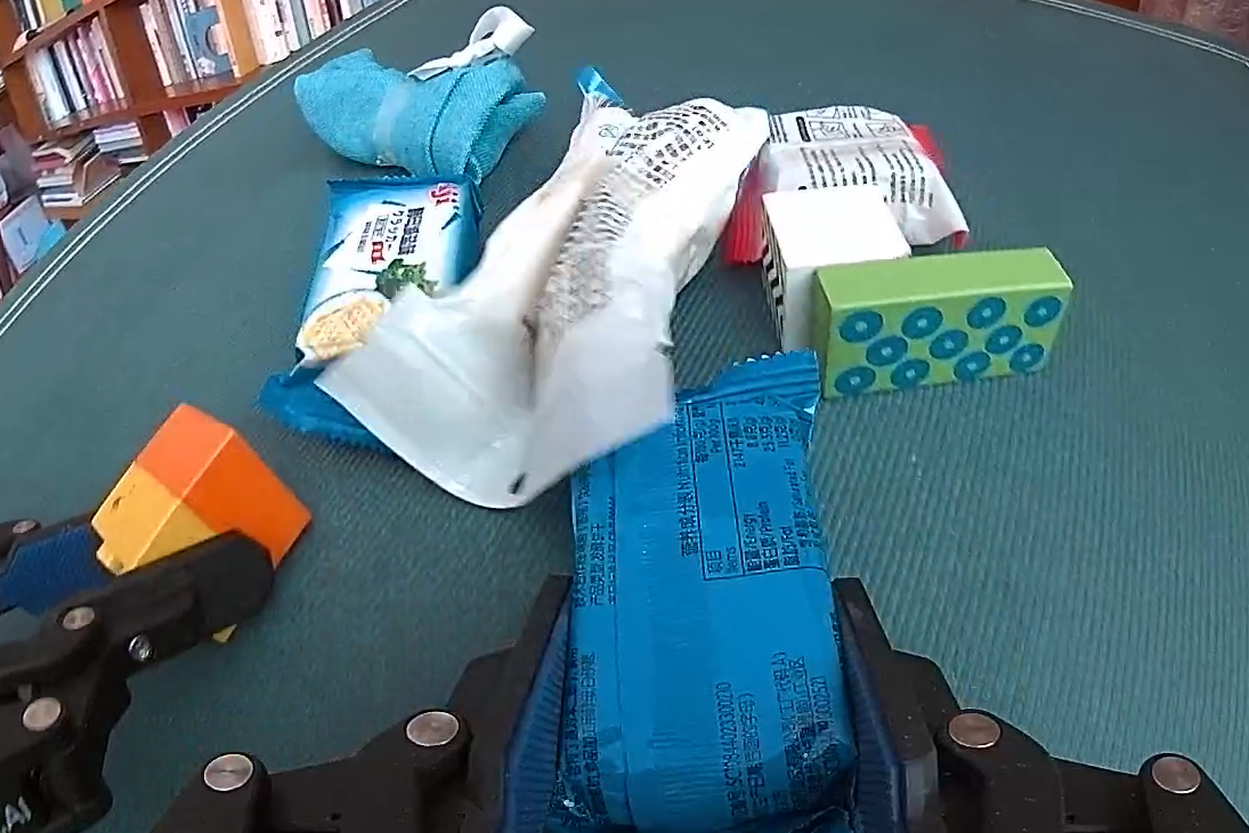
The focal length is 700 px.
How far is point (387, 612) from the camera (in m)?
0.132
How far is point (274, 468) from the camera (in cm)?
15.9
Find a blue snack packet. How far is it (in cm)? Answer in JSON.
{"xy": [706, 743], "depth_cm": 9.0}
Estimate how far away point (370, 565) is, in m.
0.140
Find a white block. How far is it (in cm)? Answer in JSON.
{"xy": [813, 227], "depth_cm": 15.9}
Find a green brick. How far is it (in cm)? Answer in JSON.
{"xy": [897, 325], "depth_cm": 14.7}
